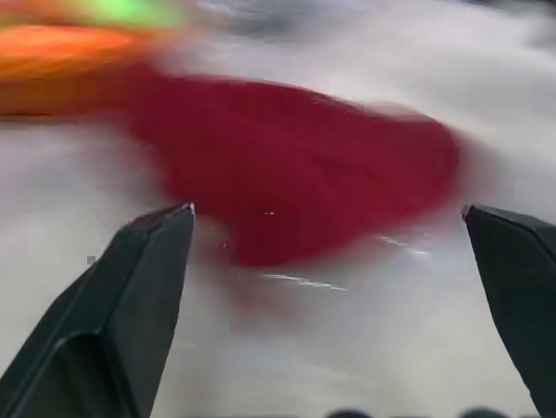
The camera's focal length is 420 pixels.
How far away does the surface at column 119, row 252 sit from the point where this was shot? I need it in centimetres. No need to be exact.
Around 7cm.

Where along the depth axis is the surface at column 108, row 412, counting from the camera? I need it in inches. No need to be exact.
Around 3in.

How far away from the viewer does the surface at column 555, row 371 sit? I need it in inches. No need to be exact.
Around 3in.

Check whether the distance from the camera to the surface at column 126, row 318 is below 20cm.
Yes.

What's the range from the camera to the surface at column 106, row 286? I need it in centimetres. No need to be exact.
Around 7cm.

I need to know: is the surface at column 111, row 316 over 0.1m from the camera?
No.

